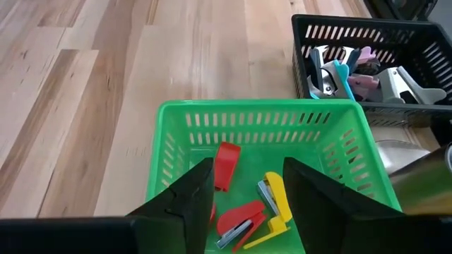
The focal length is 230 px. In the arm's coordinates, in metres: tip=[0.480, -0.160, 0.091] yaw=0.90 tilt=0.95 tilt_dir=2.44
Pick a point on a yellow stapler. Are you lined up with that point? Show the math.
Yellow stapler: pixel (277, 204)
Where the gripper would land if lowered straight down: (241, 207)
Offset right in the picture ~ 0.027 m
Offset up in the picture ~ 0.002 m
Picture right, in the arm's axes = (cos(yaw), sin(yaw)) = (cos(0.90), sin(0.90)) = (0.622, 0.783)
Picture up, in the arm's axes = (-sin(yaw), cos(yaw)) = (-0.783, 0.622)
Move = offset right * picture right + offset up * picture up = 0.027 * (0.622, 0.783) + 0.002 * (-0.783, 0.622) = (0.015, 0.022) m
New position = tip + move = (0.480, -0.160) + (0.015, 0.022) = (0.495, -0.138) m
Distance to move = sqrt(0.015**2 + 0.022**2) = 0.027 m
Lined up (within 0.02 m)? 0.027 >= 0.02, so no
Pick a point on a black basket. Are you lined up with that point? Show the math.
Black basket: pixel (367, 63)
Where the gripper would land if lowered straight down: (241, 207)
Offset right in the picture ~ 0.143 m
Offset up in the picture ~ 0.153 m
Picture right, in the arm's axes = (cos(yaw), sin(yaw)) = (cos(0.90), sin(0.90)) = (0.622, 0.783)
Picture up, in the arm's axes = (-sin(yaw), cos(yaw)) = (-0.783, 0.622)
Move = offset right * picture right + offset up * picture up = 0.143 * (0.622, 0.783) + 0.153 * (-0.783, 0.622) = (-0.031, 0.207) m
New position = tip + move = (0.480, -0.160) + (-0.031, 0.207) = (0.449, 0.047) m
Distance to move = sqrt((-0.031)**2 + 0.207**2) = 0.209 m
Lined up (within 0.02 m)? 0.209 >= 0.02, so no
